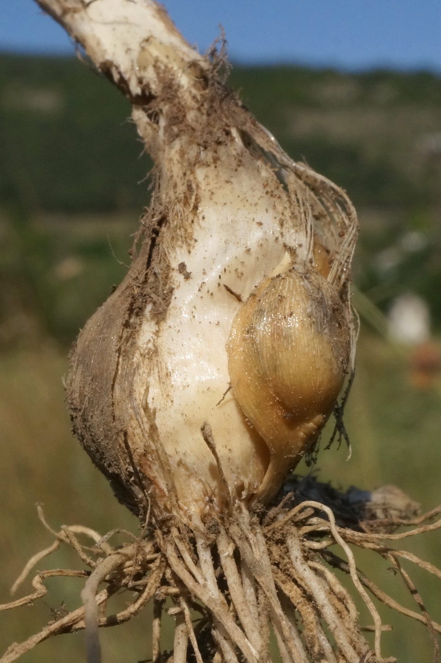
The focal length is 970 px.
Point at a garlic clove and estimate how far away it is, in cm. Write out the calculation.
Pixel: (289, 364)
Endpoints: (271, 495), (297, 268)
Span in pixels = sqrt((297 - 271)**2 + (495 - 268)**2) = 228 px
True span ~ 2.3 cm
Distance = focal length * true span / span in pixels = 970 * 2.3 / 228 = 9.8 cm
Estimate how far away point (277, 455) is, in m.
0.10
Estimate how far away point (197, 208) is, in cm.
10.4
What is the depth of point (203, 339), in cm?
10.0
